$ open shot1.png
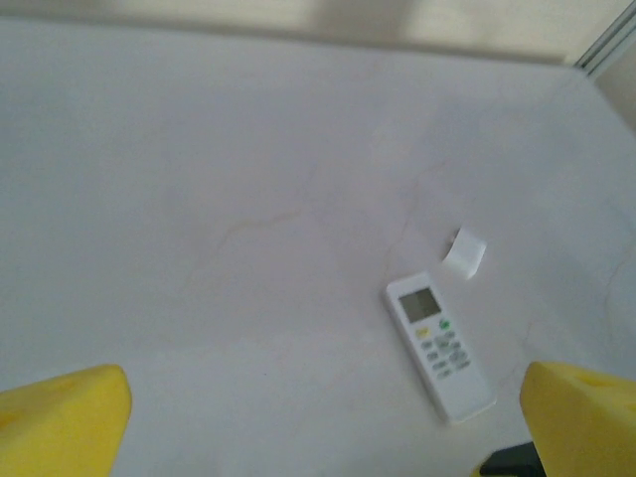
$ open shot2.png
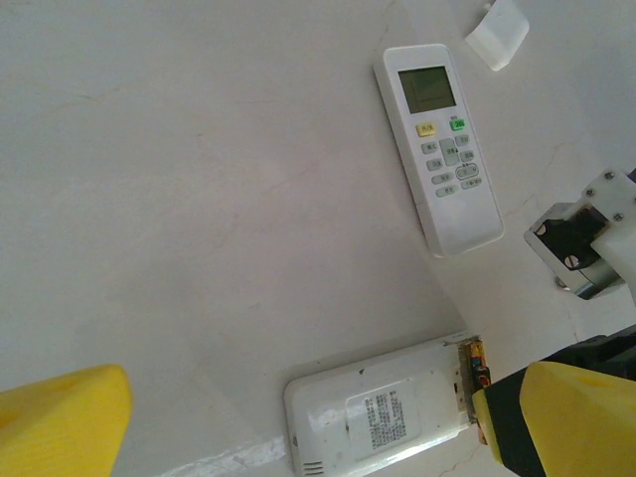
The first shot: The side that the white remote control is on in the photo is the right.
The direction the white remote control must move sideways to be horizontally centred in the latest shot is left.
